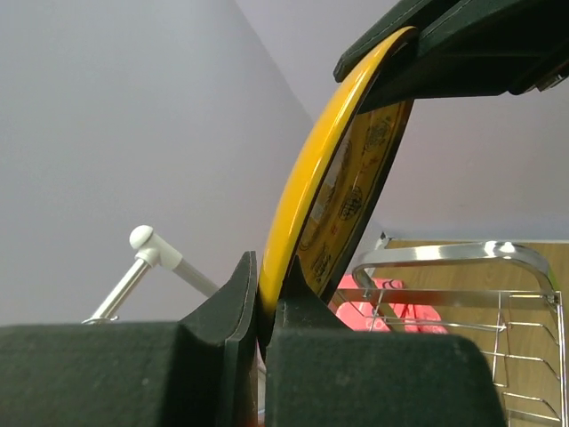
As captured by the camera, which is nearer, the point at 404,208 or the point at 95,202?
the point at 95,202

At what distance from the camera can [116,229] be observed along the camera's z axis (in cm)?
57.6

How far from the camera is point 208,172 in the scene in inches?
27.45

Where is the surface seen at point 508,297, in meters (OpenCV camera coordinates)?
(0.216, 0.078, 0.336)

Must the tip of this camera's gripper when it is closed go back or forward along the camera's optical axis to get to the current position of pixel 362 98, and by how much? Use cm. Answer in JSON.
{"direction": "back", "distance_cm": 4.1}

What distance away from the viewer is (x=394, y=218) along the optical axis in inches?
39.77

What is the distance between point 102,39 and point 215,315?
652 mm

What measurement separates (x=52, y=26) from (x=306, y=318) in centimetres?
65.5

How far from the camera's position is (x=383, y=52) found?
0.117 metres

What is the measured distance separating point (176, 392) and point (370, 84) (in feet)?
0.340

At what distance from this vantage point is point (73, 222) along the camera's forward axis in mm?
534

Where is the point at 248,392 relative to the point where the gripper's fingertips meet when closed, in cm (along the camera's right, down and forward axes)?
(-0.1, 1.6, -8.1)

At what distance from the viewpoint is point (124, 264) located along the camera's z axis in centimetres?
58.4

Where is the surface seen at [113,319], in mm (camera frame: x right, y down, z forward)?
(-180, 106, 359)

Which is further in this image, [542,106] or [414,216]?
[414,216]

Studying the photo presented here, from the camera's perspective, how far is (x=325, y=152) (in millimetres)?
102

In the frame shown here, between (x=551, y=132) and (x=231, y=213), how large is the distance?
0.623 m

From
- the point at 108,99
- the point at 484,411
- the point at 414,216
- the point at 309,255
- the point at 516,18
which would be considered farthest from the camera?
the point at 414,216

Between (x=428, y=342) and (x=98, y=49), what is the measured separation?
689mm

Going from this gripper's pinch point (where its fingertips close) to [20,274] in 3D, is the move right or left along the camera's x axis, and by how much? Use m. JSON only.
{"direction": "left", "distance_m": 0.371}

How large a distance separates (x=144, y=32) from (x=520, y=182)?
797 millimetres

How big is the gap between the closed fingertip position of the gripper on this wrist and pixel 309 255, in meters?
0.027

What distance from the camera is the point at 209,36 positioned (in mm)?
707

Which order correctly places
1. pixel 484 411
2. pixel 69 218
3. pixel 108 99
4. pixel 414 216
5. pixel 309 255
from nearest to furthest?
pixel 484 411 < pixel 309 255 < pixel 69 218 < pixel 108 99 < pixel 414 216

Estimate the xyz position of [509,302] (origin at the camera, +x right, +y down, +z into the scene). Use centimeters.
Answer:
(22.1, 8.4, 34.1)

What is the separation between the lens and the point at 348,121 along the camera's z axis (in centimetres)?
10.6

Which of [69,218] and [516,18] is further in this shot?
[69,218]
